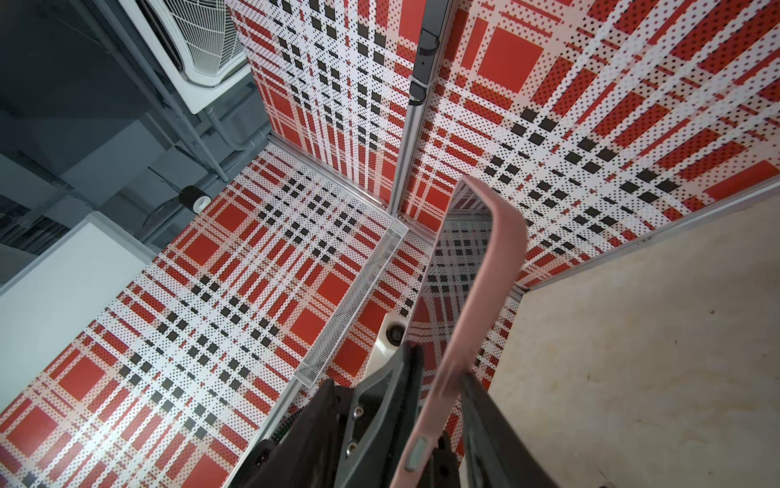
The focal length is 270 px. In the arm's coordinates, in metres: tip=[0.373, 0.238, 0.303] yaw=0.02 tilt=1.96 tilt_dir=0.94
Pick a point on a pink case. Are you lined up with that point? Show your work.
Pink case: at (456, 361)
Where the gripper would land, going straight down: (423, 419)
Gap right in the image ≈ 0.020 m
Gap up in the image ≈ -0.008 m (measured parallel to the ground, though from here the point appears above the landing spot)
Image right, in the arm's axes = (cos(yaw), sin(yaw)) = (cos(0.02), sin(0.02)) = (1.000, 0.020)
Image up, in the arm's axes = (-sin(yaw), cos(yaw)) = (-0.020, 1.000)
Move = gap right * image right + gap up * image up = 0.020 * (1.000, 0.020) + (-0.008) * (-0.020, 1.000) = (0.020, -0.008) m
Goal = tip + move = (0.373, 0.238) + (0.020, -0.008) = (0.393, 0.230) m
Length of the move = sqrt(0.020^2 + (-0.008)^2) = 0.022 m
Lined up (within 0.02 m)? 0.022 >= 0.02, so no
